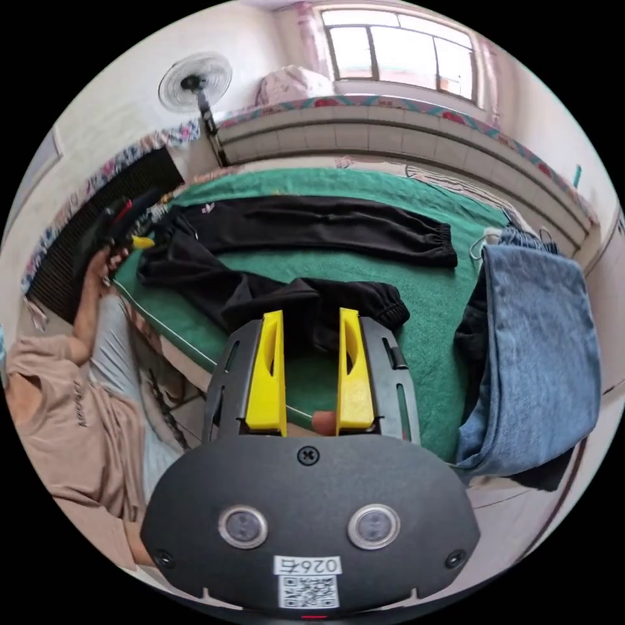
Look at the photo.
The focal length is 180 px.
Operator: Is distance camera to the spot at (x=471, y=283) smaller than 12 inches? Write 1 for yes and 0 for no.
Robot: 0
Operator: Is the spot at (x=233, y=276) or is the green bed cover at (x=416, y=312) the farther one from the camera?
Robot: spot at (x=233, y=276)
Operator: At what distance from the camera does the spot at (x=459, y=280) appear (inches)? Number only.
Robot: 22.8
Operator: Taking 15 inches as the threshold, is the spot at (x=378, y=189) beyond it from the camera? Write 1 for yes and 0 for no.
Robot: 1
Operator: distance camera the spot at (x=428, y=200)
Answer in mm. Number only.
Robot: 849
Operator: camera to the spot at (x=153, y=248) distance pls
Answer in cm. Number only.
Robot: 82.1
